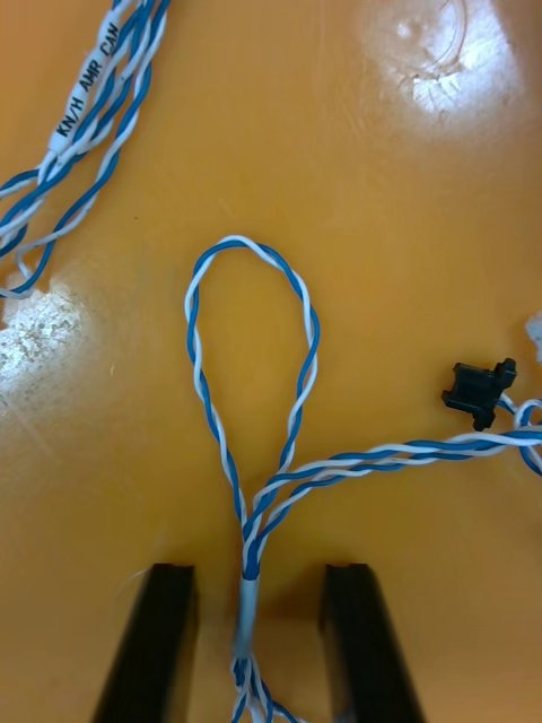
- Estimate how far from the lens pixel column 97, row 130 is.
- roughly 7.7 cm
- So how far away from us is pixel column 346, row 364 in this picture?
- roughly 9.0 cm
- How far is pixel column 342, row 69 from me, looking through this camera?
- roughly 7.8 cm
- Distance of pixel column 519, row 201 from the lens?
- roughly 8.3 cm
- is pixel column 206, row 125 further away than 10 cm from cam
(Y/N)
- N
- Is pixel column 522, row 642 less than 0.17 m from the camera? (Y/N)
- Y
